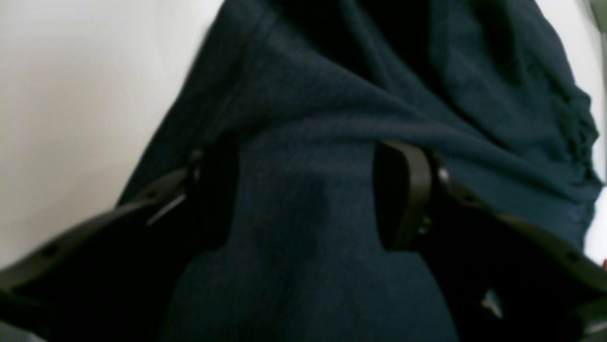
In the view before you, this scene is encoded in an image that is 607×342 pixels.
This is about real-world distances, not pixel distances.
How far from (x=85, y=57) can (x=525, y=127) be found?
0.303 m

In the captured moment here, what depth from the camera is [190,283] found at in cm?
10.5

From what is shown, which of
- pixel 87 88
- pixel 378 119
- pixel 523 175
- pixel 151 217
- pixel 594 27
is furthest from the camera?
pixel 594 27

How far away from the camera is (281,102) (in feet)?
0.383

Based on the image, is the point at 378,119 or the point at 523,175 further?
the point at 523,175

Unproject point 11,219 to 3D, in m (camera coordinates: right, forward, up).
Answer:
(-0.096, 0.081, -0.015)

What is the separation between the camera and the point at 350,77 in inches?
5.11

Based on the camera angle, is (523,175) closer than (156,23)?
No

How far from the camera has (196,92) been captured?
0.326 feet

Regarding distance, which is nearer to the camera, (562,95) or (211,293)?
(211,293)

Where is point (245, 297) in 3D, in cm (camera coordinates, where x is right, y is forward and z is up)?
(-2.7, 11.2, -5.4)

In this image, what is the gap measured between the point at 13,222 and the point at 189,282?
6.0 cm

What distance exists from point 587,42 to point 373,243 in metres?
0.454

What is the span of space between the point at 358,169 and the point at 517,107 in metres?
0.183

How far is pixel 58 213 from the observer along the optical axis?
0.087m

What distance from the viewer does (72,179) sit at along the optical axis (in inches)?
3.47

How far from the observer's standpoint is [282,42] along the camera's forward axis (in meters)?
0.117

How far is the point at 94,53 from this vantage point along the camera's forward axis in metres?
0.089

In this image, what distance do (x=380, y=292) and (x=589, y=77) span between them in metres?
0.452

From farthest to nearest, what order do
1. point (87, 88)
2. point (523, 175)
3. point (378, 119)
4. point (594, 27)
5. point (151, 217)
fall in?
point (594, 27), point (523, 175), point (378, 119), point (87, 88), point (151, 217)

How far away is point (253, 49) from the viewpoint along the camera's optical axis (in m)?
0.110

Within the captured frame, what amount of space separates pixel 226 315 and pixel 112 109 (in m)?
0.092

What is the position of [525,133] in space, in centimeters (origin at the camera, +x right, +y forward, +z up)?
(19.1, 22.4, 3.5)
